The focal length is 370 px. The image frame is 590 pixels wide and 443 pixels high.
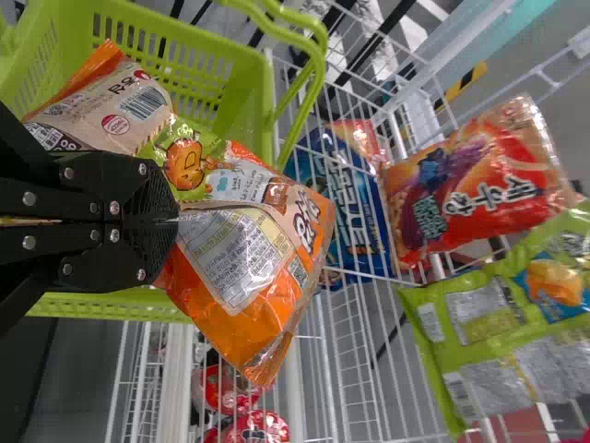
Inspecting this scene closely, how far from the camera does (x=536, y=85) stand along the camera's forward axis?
1.63m

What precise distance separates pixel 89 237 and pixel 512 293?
363 millimetres

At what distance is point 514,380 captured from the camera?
328 mm

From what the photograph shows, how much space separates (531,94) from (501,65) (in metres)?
0.31

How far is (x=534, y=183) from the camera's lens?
1.212ft

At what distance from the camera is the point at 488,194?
38.9 cm

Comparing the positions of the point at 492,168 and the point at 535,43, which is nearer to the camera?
the point at 492,168

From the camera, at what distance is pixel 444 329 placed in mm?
374

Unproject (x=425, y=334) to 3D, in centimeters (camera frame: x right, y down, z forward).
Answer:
(13.7, 12.5, 39.3)

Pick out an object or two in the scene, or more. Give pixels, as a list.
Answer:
- bag (250, 263)
- basket (218, 78)

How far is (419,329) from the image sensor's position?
400mm

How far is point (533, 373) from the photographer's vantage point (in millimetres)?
323

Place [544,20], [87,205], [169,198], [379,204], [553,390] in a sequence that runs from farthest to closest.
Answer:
[544,20], [379,204], [553,390], [169,198], [87,205]

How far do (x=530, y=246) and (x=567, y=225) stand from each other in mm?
37

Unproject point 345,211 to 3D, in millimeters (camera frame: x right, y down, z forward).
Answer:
(67, -11, 528)

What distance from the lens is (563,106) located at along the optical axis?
152.3cm

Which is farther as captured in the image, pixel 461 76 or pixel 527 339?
pixel 461 76

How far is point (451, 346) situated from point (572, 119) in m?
1.59
